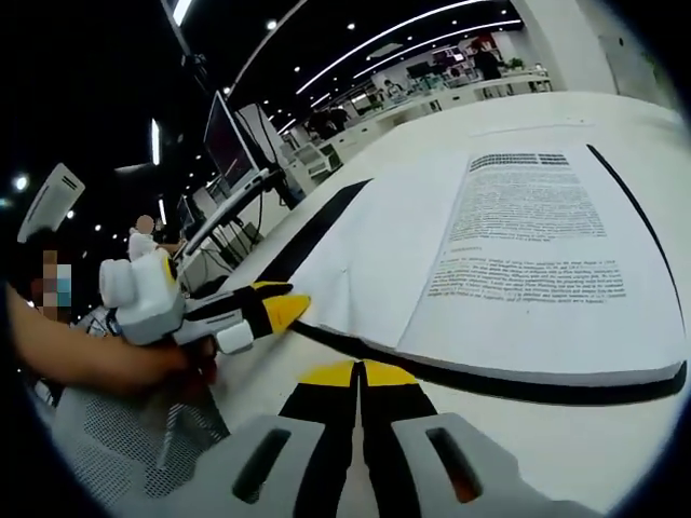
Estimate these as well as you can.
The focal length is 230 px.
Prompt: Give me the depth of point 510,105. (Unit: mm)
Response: Approximately 447 millimeters.

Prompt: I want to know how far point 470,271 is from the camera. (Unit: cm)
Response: Approximately 13.3 centimeters.

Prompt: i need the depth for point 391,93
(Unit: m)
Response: Approximately 4.596 meters.

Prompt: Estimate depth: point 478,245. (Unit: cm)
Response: Approximately 14.5 centimeters.

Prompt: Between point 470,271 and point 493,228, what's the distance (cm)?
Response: Approximately 4.7 centimeters.

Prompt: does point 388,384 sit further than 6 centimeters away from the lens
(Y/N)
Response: Y.

